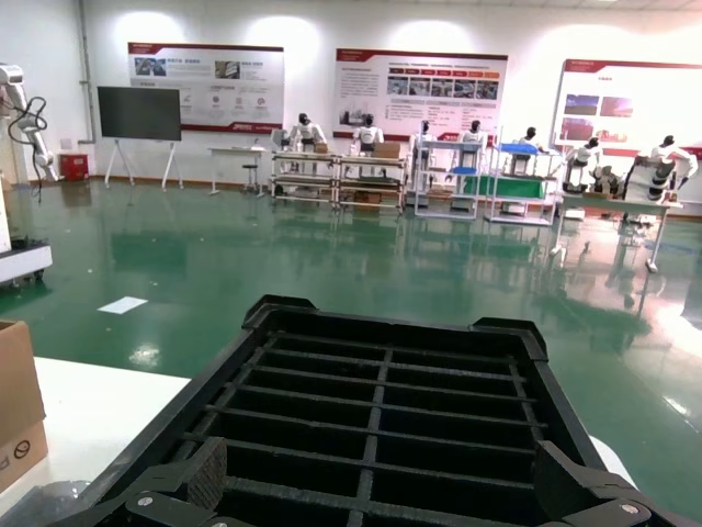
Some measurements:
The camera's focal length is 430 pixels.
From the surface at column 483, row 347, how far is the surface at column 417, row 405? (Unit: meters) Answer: 0.13 m
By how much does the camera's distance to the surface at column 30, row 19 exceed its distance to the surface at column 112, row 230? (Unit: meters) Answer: 1.10 m
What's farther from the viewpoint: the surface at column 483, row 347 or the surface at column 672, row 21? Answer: the surface at column 672, row 21
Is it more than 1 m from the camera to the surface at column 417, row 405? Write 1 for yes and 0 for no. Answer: 0
